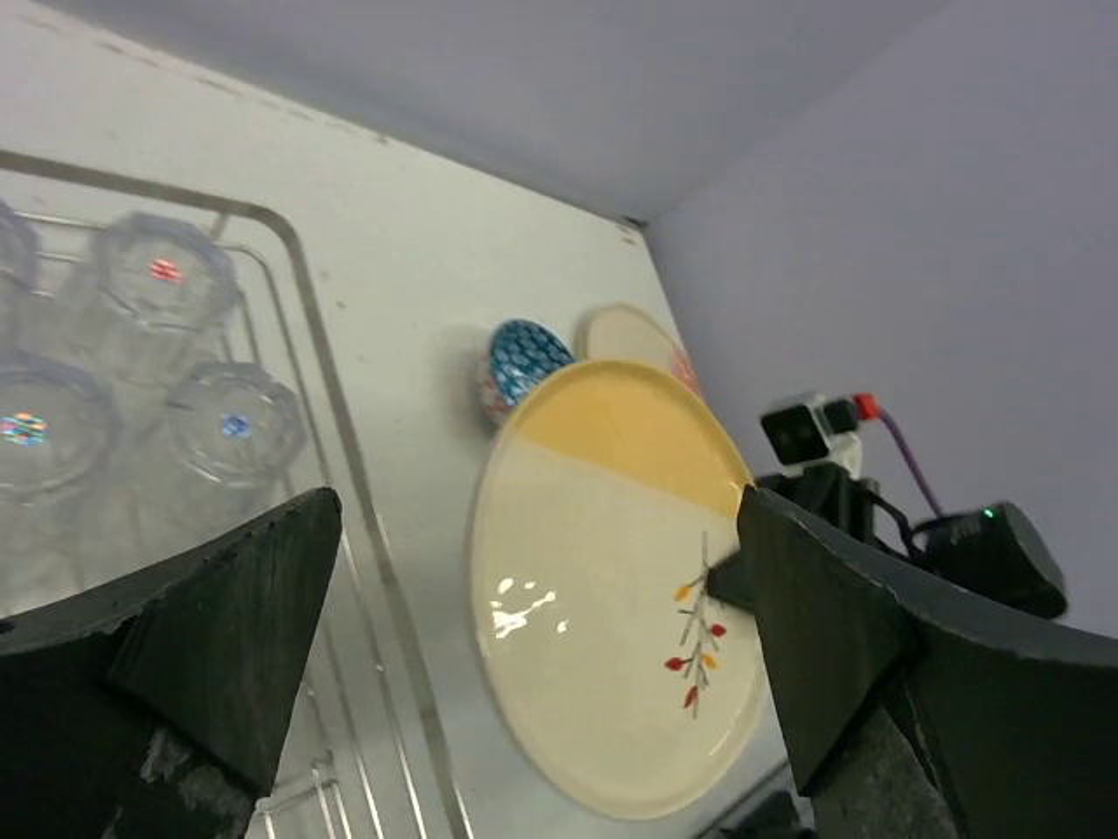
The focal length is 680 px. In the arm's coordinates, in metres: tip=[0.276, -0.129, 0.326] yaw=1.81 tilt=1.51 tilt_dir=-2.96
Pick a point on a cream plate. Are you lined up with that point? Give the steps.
Cream plate: at (626, 680)
Spot straight below the gripper: (116, 756)
Error right in the picture ≈ 0.138 m
Error up in the picture ≈ 0.018 m
Picture right, in the arm's axes = (cos(yaw), sin(yaw)) = (cos(1.81), sin(1.81)) = (-0.237, 0.972)
Picture up, in the arm's axes = (-sin(yaw), cos(yaw)) = (-0.972, -0.237)
Move = error right × picture right + error up × picture up = 0.138 × (-0.237, 0.972) + 0.018 × (-0.972, -0.237) = (-0.050, 0.130) m
New position = tip + move = (0.276, -0.129) + (-0.050, 0.130) = (0.226, 0.001) m
Distance to move = √((-0.050)² + 0.130²) = 0.139 m
Lined up (within 0.02 m)? 0.139 ≥ 0.02, so no
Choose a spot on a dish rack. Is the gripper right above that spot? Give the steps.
Dish rack: at (339, 768)
Spot straight below the gripper: (116, 756)
Error right in the picture ≈ 0.120 m
Error up in the picture ≈ 0.010 m
Picture right, in the arm's axes = (cos(yaw), sin(yaw)) = (cos(1.81), sin(1.81)) = (-0.237, 0.972)
Picture up, in the arm's axes = (-sin(yaw), cos(yaw)) = (-0.972, -0.237)
Move = error right × picture right + error up × picture up = 0.120 × (-0.237, 0.972) + 0.010 × (-0.972, -0.237) = (-0.038, 0.114) m
New position = tip + move = (0.276, -0.129) + (-0.038, 0.114) = (0.238, -0.015) m
Distance to move = √((-0.038)² + 0.114²) = 0.120 m
Lined up (within 0.02 m)? 0.120 ≥ 0.02, so no
